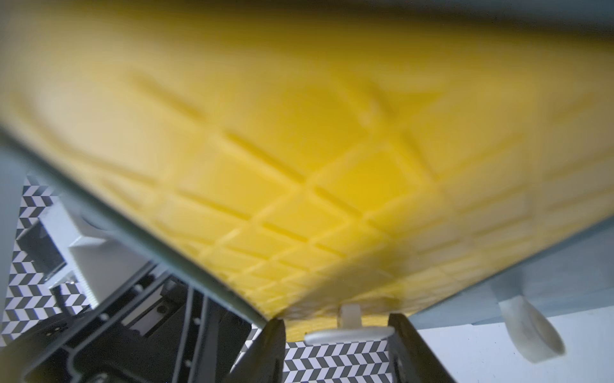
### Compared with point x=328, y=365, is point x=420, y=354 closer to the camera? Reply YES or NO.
YES

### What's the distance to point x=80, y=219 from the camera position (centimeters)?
14.0 cm

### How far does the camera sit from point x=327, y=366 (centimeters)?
53.5 cm

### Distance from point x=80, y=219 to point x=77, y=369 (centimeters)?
9.2 cm

